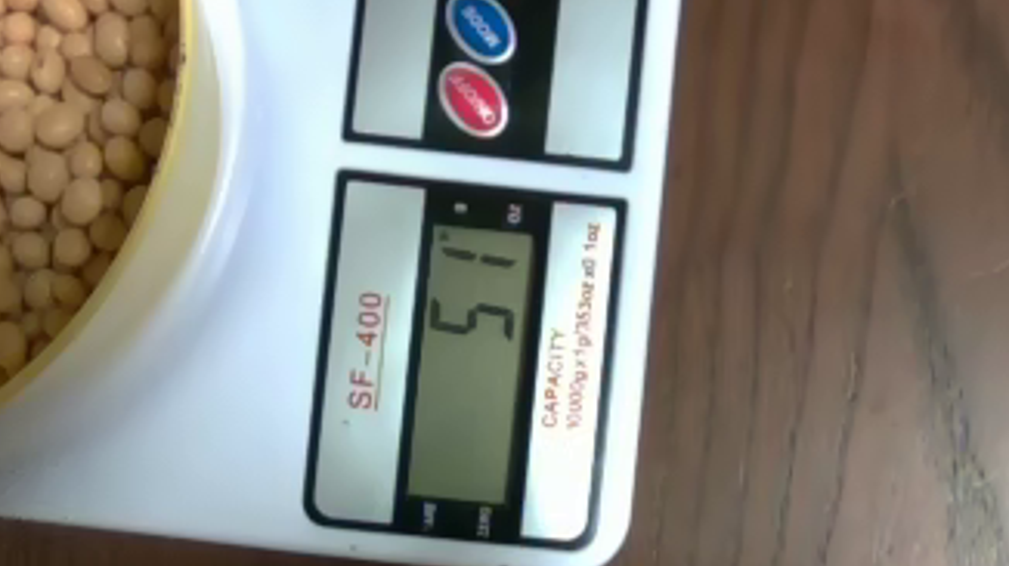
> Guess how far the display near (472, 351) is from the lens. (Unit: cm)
About 19.5 centimeters.
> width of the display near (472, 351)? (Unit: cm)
Somewhere near 2.0 centimeters.
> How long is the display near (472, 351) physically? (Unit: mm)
Probably 54 millimeters.
